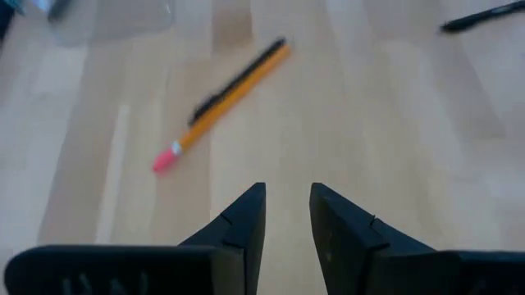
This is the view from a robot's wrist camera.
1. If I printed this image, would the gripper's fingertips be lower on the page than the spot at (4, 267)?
No.
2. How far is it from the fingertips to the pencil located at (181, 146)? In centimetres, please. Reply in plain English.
My estimate: 16.1 centimetres.
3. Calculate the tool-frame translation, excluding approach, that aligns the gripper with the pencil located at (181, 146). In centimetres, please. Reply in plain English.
Go 8.7 centimetres to the left and 2.5 centimetres down.
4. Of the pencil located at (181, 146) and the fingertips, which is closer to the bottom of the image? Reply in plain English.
The fingertips are closer to the bottom edge than the pencil located at (181, 146).
